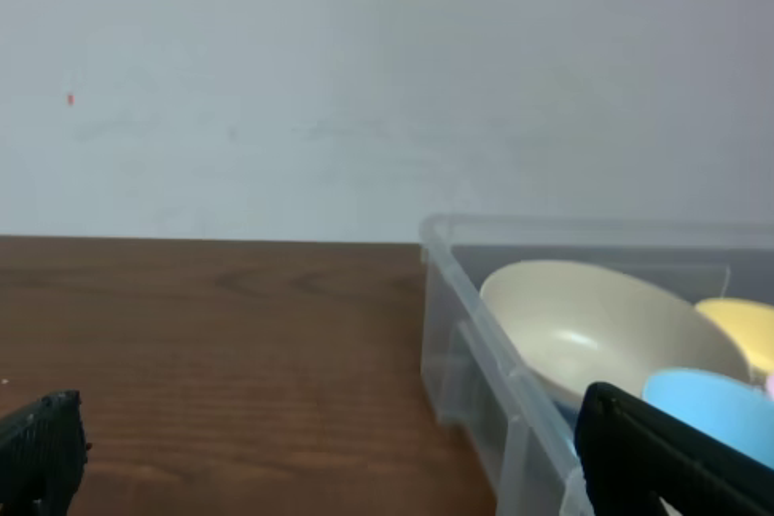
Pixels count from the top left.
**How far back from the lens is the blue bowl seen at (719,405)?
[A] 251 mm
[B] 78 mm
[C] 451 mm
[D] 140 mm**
A

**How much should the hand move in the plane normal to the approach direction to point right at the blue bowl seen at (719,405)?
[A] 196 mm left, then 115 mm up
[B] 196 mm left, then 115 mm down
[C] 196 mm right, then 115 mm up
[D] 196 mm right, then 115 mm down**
D

